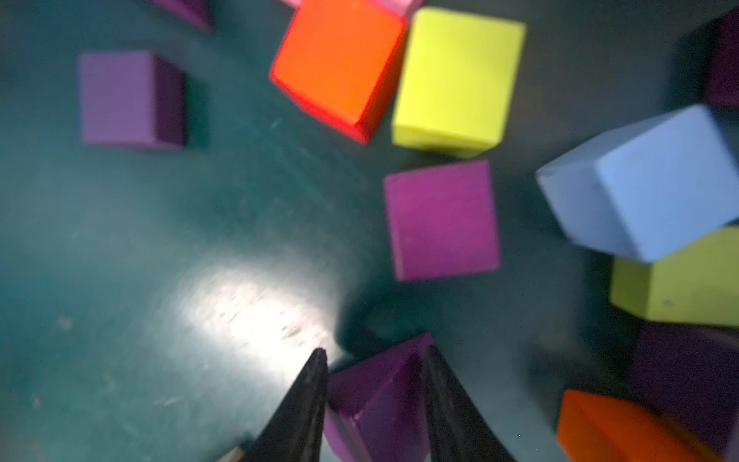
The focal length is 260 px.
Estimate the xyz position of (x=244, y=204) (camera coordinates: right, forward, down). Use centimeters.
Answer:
(-5.2, 10.7, -0.5)

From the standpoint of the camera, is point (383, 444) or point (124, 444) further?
point (124, 444)

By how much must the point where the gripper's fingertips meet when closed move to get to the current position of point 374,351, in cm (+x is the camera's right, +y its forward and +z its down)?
(0.2, 1.0, 0.0)

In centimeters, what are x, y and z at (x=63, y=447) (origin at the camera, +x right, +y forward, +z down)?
(-14.0, 11.9, 9.8)

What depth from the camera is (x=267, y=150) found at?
0.345 feet

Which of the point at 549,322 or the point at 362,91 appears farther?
the point at 549,322

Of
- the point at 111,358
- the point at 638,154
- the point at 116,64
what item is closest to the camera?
the point at 638,154

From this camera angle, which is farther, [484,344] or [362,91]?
[484,344]

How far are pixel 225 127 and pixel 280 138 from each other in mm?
24

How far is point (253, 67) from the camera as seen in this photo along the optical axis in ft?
0.341

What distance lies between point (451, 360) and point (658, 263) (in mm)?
75

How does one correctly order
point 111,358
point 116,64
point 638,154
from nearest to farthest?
point 638,154
point 116,64
point 111,358

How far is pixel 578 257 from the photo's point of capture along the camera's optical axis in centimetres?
9.8

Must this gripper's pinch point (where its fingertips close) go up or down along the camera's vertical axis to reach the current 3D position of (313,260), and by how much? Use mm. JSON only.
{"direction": "up", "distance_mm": 35}

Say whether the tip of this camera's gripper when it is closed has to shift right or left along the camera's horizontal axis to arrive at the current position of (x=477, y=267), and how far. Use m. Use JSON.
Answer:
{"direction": "right", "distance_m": 0.030}

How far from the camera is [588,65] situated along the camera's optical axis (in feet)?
0.309

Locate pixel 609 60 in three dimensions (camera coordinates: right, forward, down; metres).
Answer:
(0.087, 0.094, -0.053)

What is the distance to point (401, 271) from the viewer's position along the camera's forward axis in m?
0.074

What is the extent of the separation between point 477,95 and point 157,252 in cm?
13.5

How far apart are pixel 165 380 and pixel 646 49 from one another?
0.227 meters

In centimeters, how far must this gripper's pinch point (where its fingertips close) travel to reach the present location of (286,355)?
3.8

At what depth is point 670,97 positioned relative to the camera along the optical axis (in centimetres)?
9.3

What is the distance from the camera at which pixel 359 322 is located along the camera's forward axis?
10.6 cm

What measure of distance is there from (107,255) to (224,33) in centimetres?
10.2

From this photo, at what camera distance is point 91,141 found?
0.311 ft

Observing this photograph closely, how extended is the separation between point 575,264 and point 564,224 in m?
0.016

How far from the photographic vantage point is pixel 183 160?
108 mm
